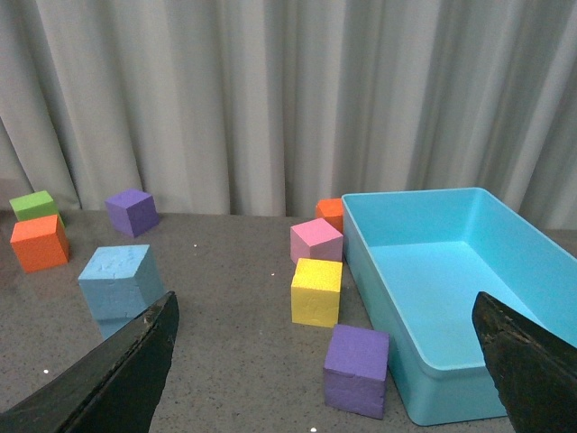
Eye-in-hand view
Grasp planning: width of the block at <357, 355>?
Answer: ~0.058m
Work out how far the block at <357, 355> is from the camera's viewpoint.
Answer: ~0.346m
